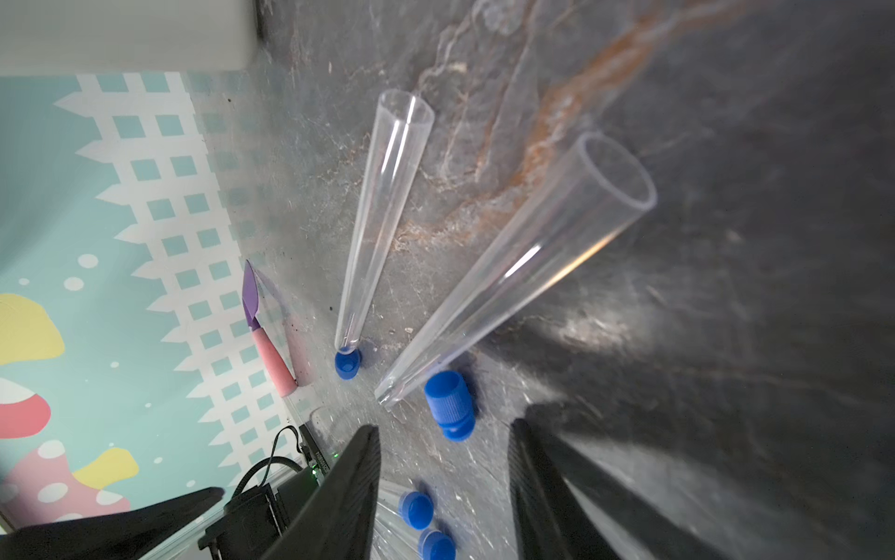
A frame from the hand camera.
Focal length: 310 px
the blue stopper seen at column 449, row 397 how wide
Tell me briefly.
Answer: It measures about 1.4 centimetres.
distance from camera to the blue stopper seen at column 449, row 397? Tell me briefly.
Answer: I'd estimate 10.4 centimetres.
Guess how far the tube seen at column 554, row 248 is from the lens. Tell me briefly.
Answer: Roughly 7.0 centimetres.
